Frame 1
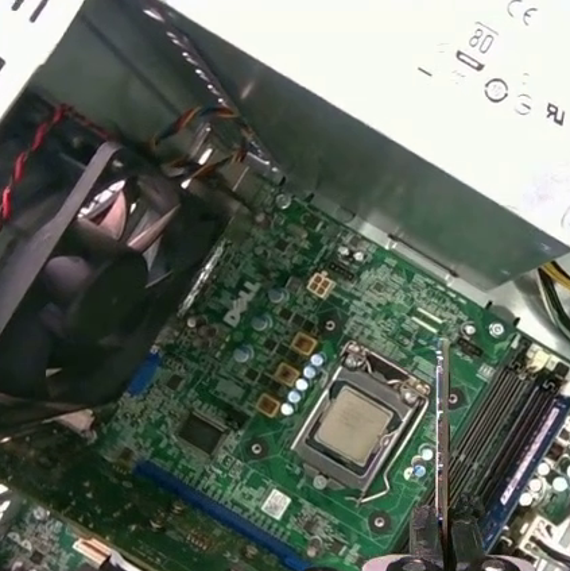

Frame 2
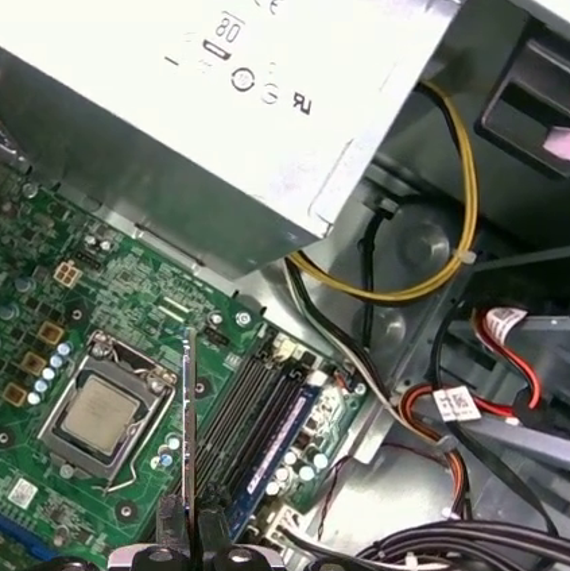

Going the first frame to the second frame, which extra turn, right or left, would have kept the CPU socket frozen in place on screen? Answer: left
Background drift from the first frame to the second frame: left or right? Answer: left
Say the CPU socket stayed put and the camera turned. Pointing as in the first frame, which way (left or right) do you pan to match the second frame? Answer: right
